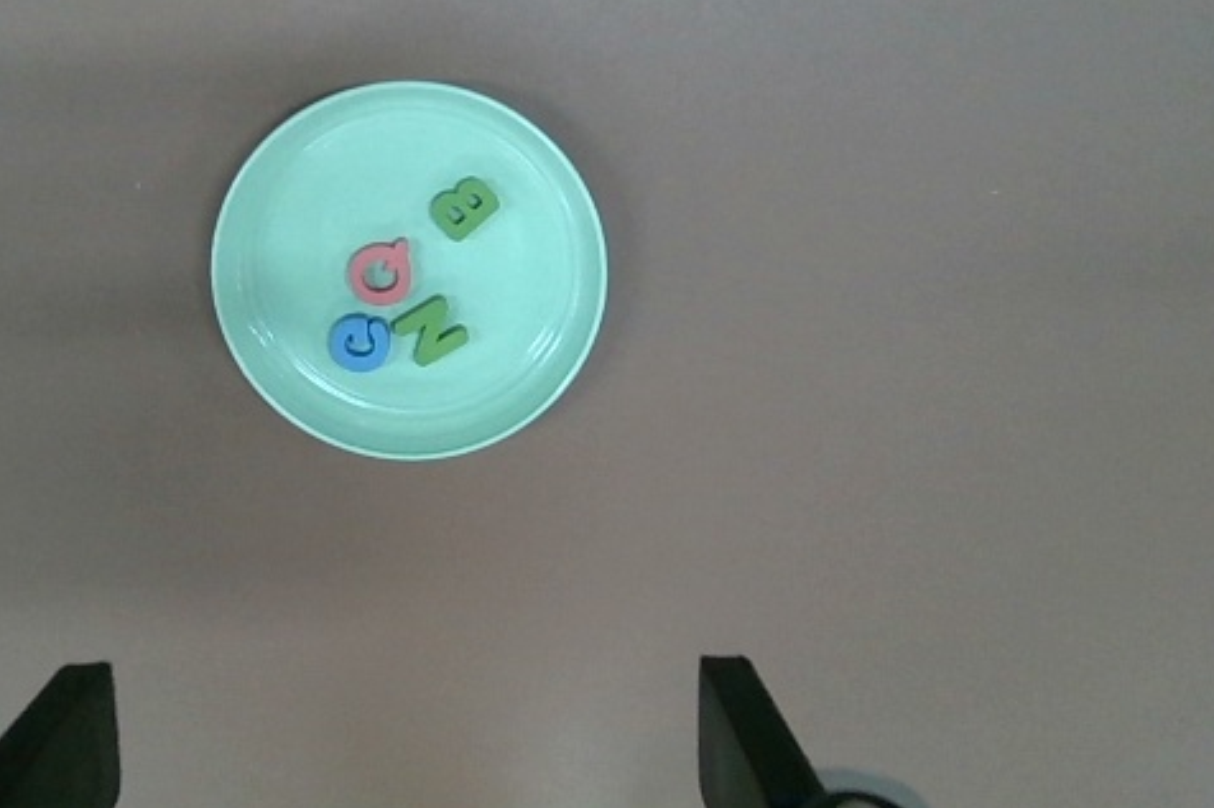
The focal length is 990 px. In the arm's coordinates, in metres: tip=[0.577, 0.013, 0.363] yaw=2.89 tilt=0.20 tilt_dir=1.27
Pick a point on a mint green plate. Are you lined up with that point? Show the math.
Mint green plate: at (434, 166)
Going straight down, the gripper lands at: (449, 220)
Offset right in the picture ≈ -0.008 m
Offset up in the picture ≈ 0.027 m
Picture right, in the arm's axes = (cos(yaw), sin(yaw)) = (cos(2.89), sin(2.89)) = (-0.969, 0.249)
Picture up, in the arm's axes = (-sin(yaw), cos(yaw)) = (-0.249, -0.969)
Move = offset right × picture right + offset up × picture up = -0.008 × (-0.969, 0.249) + 0.027 × (-0.249, -0.969) = (0.001, -0.028) m
Target = tip + move = (0.577, 0.013) + (0.001, -0.028) = (0.578, -0.015) m
Distance to move = √(0.001² + (-0.028)²) = 0.028 m
Lined up (within 0.02 m)? 0.028 ≥ 0.02, so no
